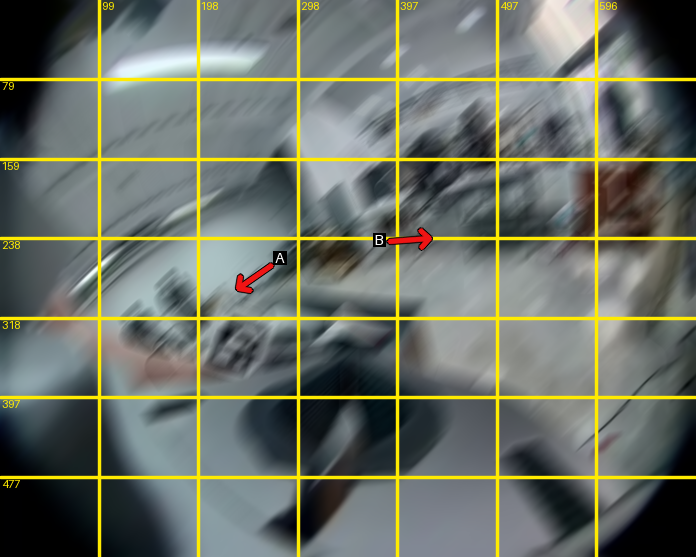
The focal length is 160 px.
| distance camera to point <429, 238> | 209cm |
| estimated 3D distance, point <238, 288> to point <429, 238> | 446cm |
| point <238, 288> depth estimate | 384cm |
